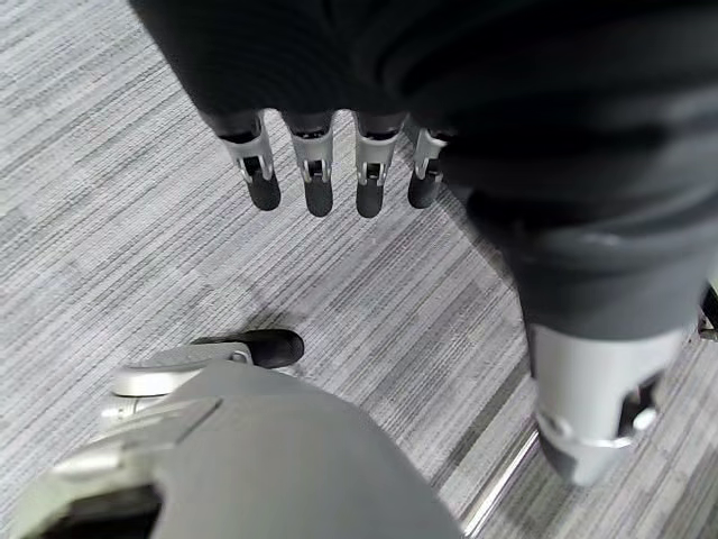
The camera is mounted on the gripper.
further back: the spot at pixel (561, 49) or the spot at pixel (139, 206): the spot at pixel (139, 206)
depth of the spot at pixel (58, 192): 0.548 meters
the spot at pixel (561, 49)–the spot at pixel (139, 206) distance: 0.672 meters
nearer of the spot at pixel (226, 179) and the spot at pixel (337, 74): the spot at pixel (337, 74)
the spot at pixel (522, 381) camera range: 0.785 meters
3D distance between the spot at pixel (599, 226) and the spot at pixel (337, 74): 0.064 meters
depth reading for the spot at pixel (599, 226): 0.063 meters
